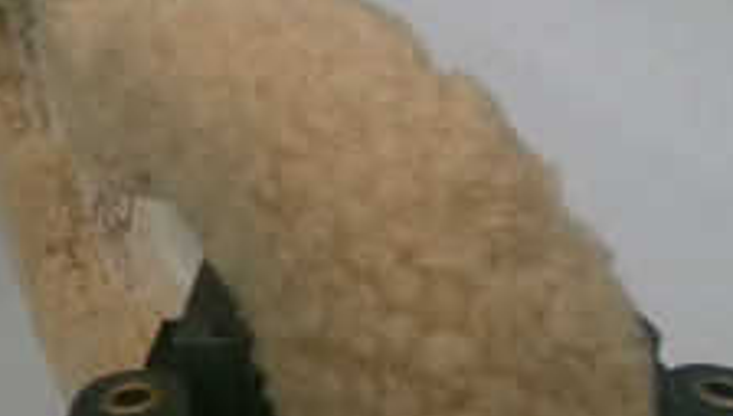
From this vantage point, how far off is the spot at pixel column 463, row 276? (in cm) Around 6.3 centimetres.
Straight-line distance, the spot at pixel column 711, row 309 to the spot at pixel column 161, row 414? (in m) ~0.222 metres
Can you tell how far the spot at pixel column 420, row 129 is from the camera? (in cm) Somewhere near 6.7 centimetres.
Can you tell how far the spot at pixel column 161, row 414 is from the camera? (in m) It's roughly 0.068 metres from the lens.
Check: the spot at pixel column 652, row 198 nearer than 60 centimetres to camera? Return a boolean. True
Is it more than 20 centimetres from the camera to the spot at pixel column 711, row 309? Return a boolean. True
